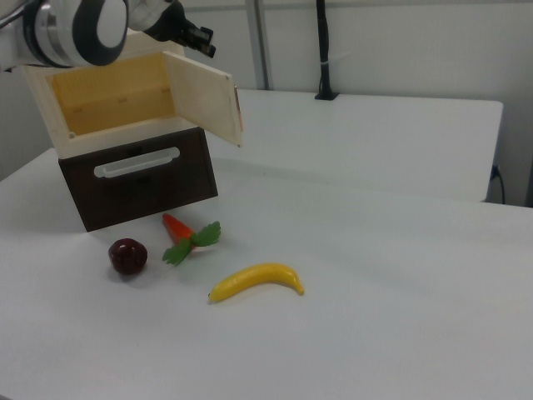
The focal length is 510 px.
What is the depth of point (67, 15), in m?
0.661
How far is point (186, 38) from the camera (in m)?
0.876
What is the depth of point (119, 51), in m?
0.717
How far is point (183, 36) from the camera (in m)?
0.866
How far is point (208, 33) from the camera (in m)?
0.857
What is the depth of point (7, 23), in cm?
70.1
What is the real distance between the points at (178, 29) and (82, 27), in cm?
20.2
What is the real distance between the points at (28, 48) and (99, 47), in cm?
11.7
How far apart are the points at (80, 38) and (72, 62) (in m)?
0.054
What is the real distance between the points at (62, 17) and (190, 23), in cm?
23.6
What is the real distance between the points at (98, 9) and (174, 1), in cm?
18.1
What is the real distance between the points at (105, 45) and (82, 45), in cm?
2.9
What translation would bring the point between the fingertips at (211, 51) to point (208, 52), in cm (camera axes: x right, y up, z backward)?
-0.3, -0.8, 1.5
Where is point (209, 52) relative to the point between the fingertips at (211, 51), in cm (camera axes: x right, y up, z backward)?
-0.1, -0.8, 1.6
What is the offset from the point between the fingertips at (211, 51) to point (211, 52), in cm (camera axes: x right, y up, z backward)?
0.2, -0.8, 2.1
